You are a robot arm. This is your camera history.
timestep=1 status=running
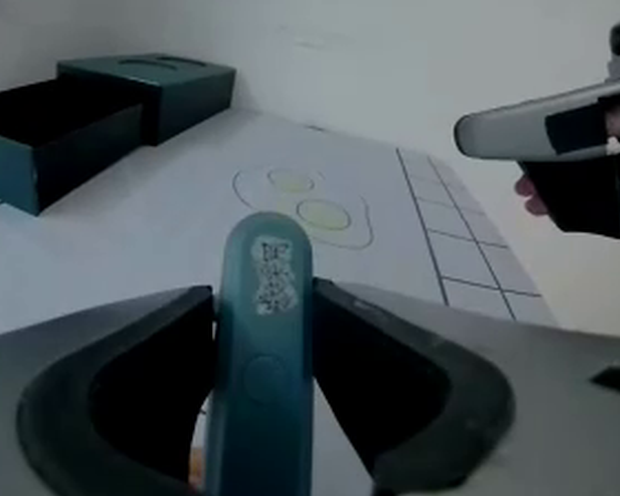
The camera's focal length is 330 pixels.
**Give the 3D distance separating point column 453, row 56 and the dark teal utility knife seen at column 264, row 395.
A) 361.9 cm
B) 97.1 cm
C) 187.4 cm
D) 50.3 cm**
D) 50.3 cm

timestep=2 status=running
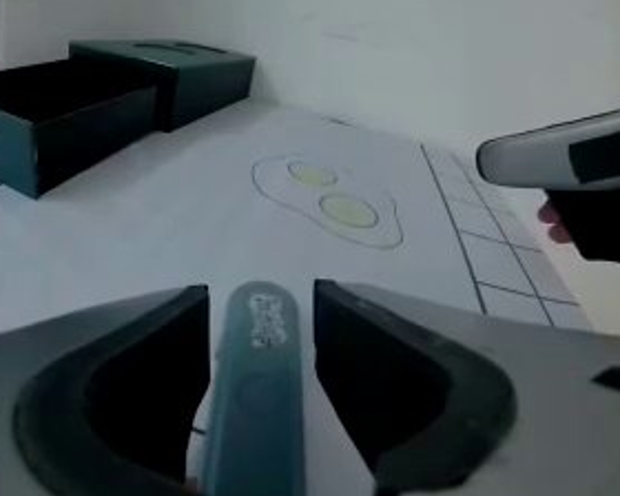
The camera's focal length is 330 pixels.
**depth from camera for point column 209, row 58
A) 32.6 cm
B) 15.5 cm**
A) 32.6 cm

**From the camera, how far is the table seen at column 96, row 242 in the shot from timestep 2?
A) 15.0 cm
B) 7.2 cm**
A) 15.0 cm

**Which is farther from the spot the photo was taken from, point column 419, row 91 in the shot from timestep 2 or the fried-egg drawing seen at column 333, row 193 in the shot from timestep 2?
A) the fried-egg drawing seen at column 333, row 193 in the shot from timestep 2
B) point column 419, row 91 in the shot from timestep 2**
B) point column 419, row 91 in the shot from timestep 2

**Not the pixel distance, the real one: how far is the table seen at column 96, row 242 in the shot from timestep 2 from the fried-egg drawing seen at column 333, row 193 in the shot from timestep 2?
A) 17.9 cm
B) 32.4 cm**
A) 17.9 cm

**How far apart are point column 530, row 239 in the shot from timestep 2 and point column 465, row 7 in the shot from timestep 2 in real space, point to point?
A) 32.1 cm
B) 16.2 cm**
A) 32.1 cm

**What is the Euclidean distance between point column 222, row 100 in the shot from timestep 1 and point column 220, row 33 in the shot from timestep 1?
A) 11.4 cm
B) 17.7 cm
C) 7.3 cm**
A) 11.4 cm

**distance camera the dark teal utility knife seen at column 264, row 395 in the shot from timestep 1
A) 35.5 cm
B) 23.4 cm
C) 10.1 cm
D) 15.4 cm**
C) 10.1 cm

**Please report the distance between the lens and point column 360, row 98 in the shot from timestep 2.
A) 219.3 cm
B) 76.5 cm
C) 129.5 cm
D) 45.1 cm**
D) 45.1 cm

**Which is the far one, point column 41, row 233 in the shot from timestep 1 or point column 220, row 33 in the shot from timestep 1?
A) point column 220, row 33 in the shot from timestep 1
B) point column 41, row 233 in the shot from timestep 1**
A) point column 220, row 33 in the shot from timestep 1

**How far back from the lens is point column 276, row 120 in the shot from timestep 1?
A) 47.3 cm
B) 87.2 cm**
A) 47.3 cm

